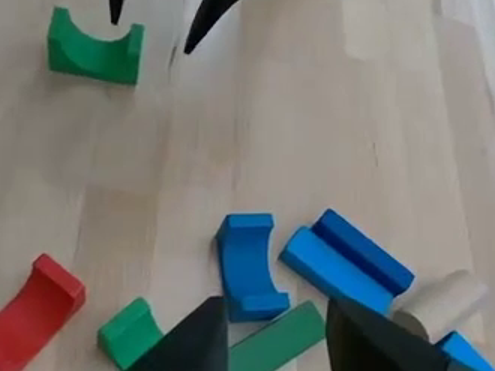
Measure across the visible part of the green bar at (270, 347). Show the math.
Actual span: about 2.4 cm
Edge pixels: (259, 330), (282, 365)
Apparent span = sqrt((282 - 259)^2 + (365 - 330)^2) = 42 px
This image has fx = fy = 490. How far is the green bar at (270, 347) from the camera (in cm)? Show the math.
Distance from the camera = focal length * actual span / apparent span = 490 * 2.4 / 42 = 28.0 cm
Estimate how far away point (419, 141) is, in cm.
39.8
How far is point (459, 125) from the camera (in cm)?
41.8
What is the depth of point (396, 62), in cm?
43.1
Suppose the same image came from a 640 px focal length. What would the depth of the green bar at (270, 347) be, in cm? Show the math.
Distance from the camera = focal length * actual span / apparent span = 640 * 2.4 / 42 = 36.6 cm
